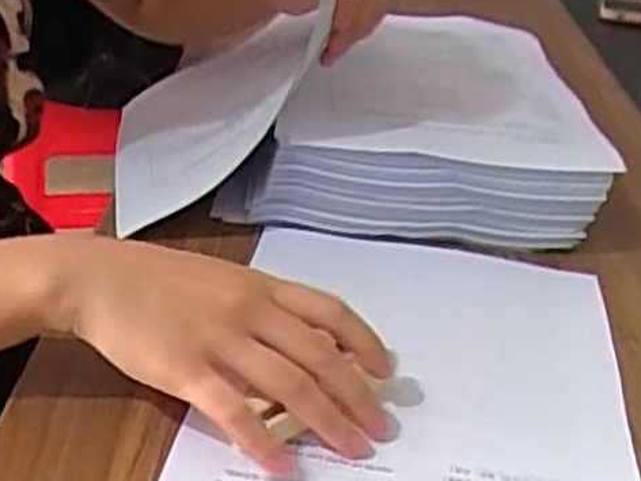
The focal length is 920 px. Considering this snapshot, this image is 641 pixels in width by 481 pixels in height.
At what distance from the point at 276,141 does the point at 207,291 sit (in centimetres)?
18.8

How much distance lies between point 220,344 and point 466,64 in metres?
0.461

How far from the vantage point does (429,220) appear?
60.3 centimetres

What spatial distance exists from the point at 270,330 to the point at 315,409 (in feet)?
0.131

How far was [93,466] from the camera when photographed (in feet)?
1.283

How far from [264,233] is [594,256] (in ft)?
0.733

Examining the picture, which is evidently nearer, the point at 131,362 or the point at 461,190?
the point at 131,362

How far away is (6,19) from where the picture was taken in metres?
0.670

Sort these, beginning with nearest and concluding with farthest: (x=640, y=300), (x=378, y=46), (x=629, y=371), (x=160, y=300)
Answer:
1. (x=160, y=300)
2. (x=629, y=371)
3. (x=640, y=300)
4. (x=378, y=46)

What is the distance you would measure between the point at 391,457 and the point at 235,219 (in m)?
0.232

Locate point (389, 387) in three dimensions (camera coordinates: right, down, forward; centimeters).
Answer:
(3.4, 7.3, 45.5)

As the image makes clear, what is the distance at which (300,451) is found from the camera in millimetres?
411

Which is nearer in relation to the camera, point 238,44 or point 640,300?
point 640,300

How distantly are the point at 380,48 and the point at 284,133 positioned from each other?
0.785ft

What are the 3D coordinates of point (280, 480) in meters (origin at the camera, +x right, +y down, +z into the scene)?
(-0.017, 0.104, 0.398)

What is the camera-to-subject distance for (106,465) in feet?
1.287

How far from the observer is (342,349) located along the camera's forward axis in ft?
1.410

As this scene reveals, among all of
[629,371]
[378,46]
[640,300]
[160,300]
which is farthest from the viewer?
[378,46]

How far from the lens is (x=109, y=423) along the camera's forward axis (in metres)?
0.417

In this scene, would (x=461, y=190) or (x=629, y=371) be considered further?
(x=461, y=190)

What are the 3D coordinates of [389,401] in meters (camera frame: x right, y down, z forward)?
(0.034, 0.079, 0.453)

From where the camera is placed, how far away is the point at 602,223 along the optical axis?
0.617 metres

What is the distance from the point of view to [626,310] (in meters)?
0.566
